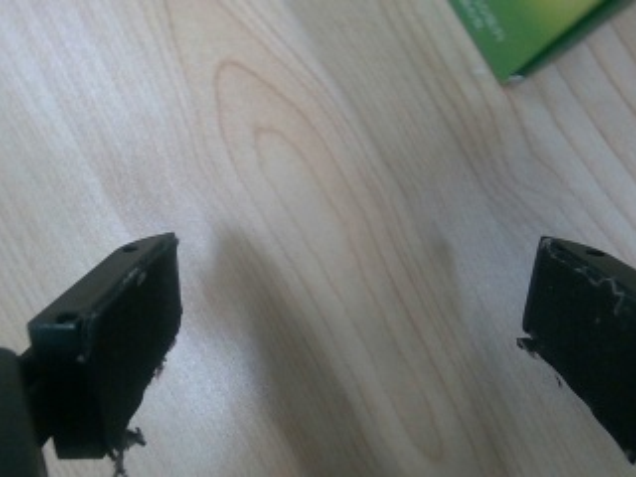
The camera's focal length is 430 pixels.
For my depth test, please say which of the spot at pixel <559, 251> and the spot at pixel <273, 247> is the farther object.
Answer:
The spot at pixel <273, 247>
Calculate the distance from the spot at pixel <412, 257> to the spot at pixel <458, 350>. (in centimeters)
Answer:
2.9 cm
If I'm looking through this camera, how far away is the spot at pixel <156, 72>? (in centimeters)
Answer:
12.1 cm
Tell me the distance from the viewpoint to the spot at pixel <458, 350>. (in centimeters)
Answer:
12.2 cm
